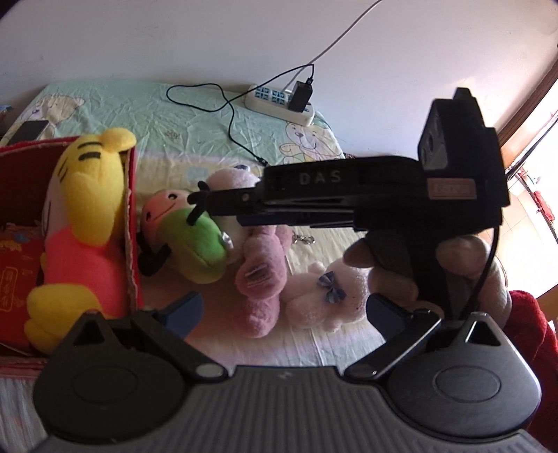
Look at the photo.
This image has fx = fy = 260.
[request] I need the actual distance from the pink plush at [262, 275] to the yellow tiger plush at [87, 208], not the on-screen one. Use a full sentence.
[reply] The 3D distance between the pink plush at [262, 275] and the yellow tiger plush at [87, 208] comes to 141 millimeters.
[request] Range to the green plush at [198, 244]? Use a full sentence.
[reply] In this image, the depth of the green plush at [198, 244] is roughly 211 millimeters.
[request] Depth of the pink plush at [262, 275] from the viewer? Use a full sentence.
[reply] In camera coordinates, the pink plush at [262, 275] has a depth of 207 millimeters.
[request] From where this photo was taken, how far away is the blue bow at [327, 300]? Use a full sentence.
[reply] The estimated depth of the blue bow at [327, 300] from the camera is 290 millimeters.
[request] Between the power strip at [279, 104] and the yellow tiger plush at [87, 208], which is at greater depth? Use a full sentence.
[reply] When the power strip at [279, 104] and the yellow tiger plush at [87, 208] are compared by camera distance, the farther is the power strip.
